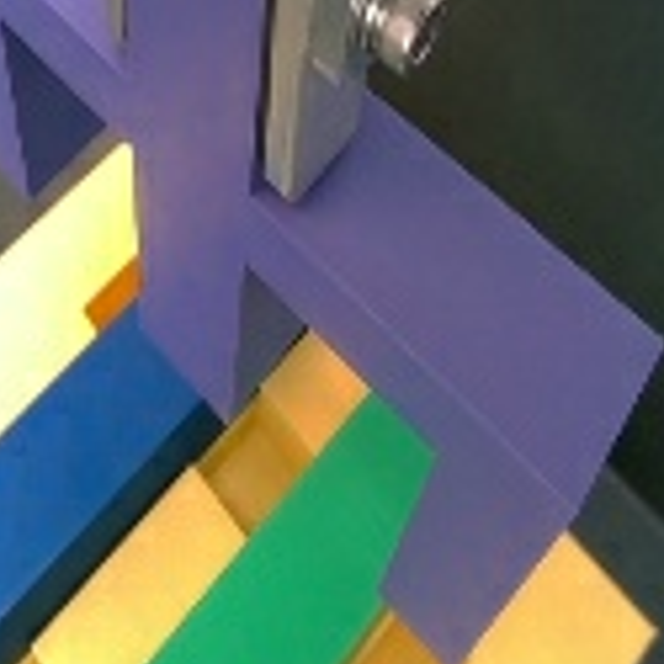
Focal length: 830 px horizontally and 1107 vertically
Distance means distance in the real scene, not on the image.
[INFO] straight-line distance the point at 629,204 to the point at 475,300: 20 cm
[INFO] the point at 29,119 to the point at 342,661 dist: 14 cm
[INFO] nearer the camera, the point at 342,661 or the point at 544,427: The point at 544,427
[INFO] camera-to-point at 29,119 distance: 20 cm
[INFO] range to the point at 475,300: 15 cm
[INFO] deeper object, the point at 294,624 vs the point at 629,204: The point at 629,204
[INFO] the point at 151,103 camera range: 15 cm
